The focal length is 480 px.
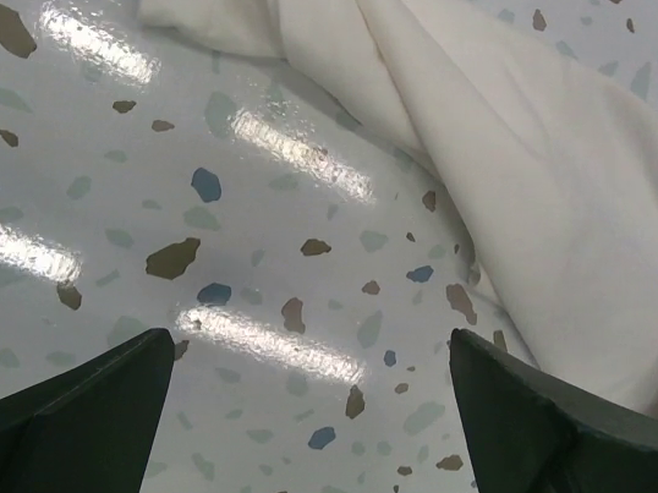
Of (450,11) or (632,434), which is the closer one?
(632,434)

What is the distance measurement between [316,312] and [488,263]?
9.2cm

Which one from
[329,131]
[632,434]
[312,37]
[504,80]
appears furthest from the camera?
[504,80]

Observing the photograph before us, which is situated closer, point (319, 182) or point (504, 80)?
point (319, 182)

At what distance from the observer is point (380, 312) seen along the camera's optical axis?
0.254 m

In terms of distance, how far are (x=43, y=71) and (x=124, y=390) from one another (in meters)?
0.143

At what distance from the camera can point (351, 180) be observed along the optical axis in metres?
0.237

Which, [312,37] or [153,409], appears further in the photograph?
[312,37]

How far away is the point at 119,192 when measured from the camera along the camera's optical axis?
0.672ft

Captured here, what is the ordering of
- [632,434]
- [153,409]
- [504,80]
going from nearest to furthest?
[632,434]
[153,409]
[504,80]

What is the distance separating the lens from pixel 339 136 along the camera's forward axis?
231 mm

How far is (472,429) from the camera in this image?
4.85 inches

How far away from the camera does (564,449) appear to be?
75 mm

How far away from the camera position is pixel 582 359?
0.304m

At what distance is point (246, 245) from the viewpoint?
0.741 feet

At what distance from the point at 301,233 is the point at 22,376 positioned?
138mm

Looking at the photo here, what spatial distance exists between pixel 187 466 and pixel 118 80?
182 millimetres

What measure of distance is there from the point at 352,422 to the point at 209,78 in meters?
0.189

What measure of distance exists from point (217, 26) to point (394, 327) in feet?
0.554

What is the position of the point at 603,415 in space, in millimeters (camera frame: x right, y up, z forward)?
(47, -29, 79)

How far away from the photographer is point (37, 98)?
190 millimetres

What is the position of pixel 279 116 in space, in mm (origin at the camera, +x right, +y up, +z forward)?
(-23, 59, 221)

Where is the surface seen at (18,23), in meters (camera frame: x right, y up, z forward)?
(-0.118, 0.085, 0.184)
